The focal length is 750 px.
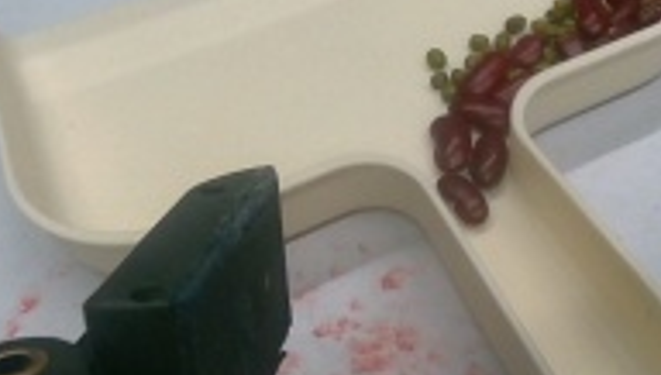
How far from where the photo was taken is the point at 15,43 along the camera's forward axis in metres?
0.225

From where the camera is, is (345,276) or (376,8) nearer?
(345,276)

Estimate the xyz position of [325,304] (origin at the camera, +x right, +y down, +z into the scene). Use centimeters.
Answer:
(-0.1, 2.5, 15.9)

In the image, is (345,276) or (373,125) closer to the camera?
(345,276)

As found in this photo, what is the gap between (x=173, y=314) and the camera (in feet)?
0.245

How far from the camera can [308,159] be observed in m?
0.186

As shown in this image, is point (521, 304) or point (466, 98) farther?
point (466, 98)

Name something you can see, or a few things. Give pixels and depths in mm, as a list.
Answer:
- dustpan [297,84]: 202 mm

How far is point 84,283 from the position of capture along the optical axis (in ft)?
0.579

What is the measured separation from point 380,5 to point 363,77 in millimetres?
28

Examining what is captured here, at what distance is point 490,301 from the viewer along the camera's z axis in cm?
14.2

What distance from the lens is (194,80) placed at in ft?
0.691

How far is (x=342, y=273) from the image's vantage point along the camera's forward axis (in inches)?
6.44

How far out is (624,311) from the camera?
0.470 ft

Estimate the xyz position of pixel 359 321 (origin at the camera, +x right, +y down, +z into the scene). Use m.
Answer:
(0.006, 0.028, 0.155)

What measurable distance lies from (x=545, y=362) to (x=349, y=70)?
0.100 meters

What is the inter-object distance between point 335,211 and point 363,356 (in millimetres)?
35

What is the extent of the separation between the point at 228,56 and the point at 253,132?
0.030 metres
